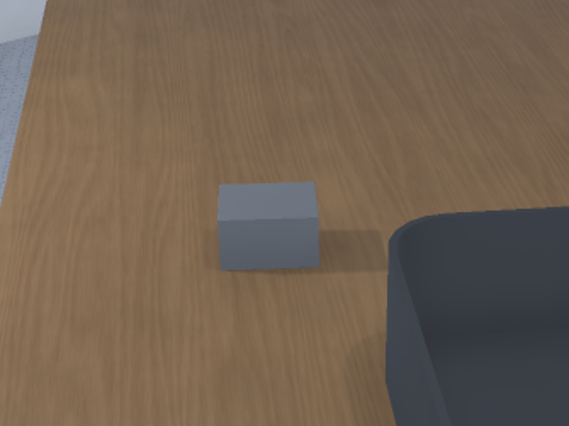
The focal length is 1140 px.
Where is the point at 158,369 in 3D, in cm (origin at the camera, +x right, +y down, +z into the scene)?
(-7.1, 8.8, 64.6)

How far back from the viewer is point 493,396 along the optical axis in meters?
0.61

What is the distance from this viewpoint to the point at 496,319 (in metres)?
0.66

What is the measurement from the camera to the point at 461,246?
0.63 metres

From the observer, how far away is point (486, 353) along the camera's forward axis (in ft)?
2.11

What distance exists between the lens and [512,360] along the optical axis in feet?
2.09

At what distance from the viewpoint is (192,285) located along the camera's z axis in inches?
28.46

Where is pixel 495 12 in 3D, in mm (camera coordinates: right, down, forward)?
(216, -205, 1174)

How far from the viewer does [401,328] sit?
559mm

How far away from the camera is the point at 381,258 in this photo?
74.7 centimetres

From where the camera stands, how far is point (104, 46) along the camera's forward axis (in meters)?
1.10
